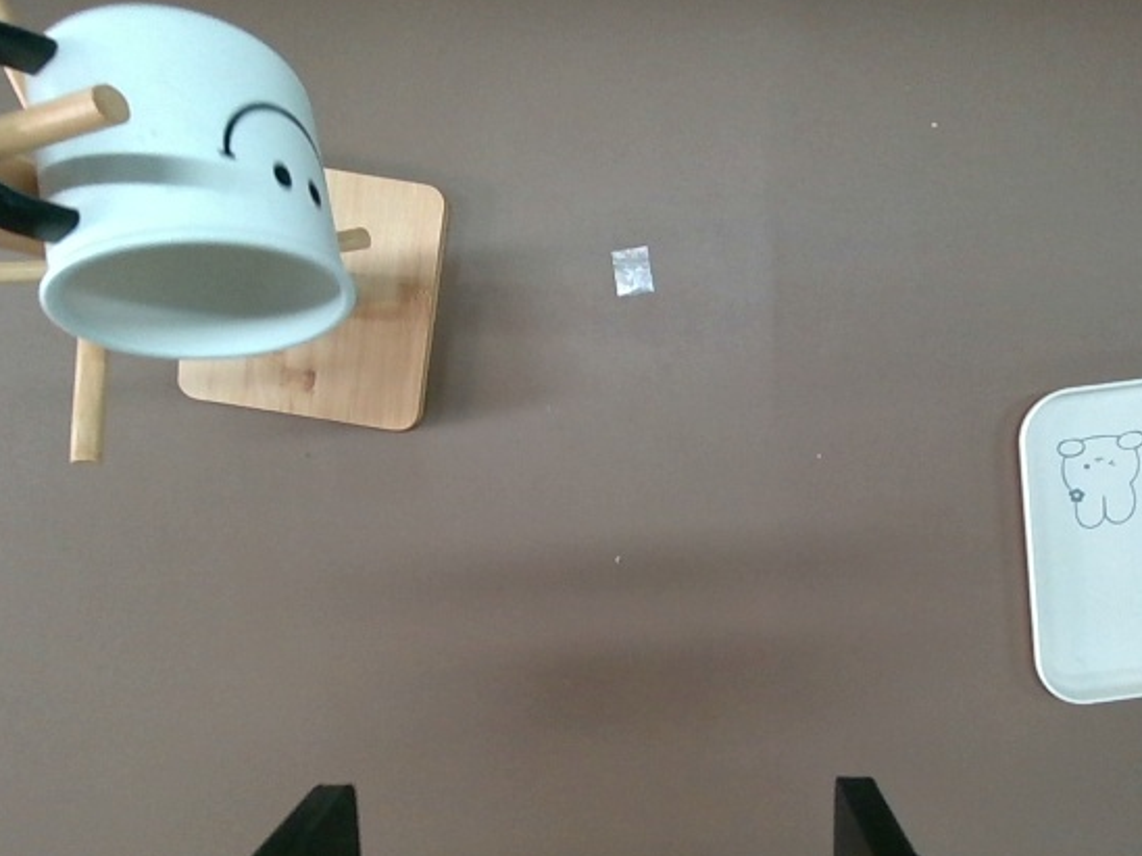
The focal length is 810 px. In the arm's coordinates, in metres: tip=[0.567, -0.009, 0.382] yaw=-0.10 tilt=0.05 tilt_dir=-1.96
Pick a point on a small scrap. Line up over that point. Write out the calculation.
Small scrap: at (632, 273)
Going straight down, the gripper lands at: (646, 507)
Error right in the picture ≈ -0.006 m
Error up in the picture ≈ 0.155 m
Picture right, in the arm's axes = (cos(yaw), sin(yaw)) = (cos(-0.10), sin(-0.10)) = (0.995, -0.100)
Picture up, in the arm's axes = (-sin(yaw), cos(yaw)) = (0.100, 0.995)
Move = error right * picture right + error up * picture up = -0.006 * (0.995, -0.100) + 0.155 * (0.100, 0.995) = (0.010, 0.155) m
New position = tip + move = (0.567, -0.009) + (0.010, 0.155) = (0.577, 0.146) m
Length of the move = sqrt(0.010^2 + 0.155^2) = 0.155 m
Lined up before moving (within 0.02 m)? 0.155 >= 0.02, so no
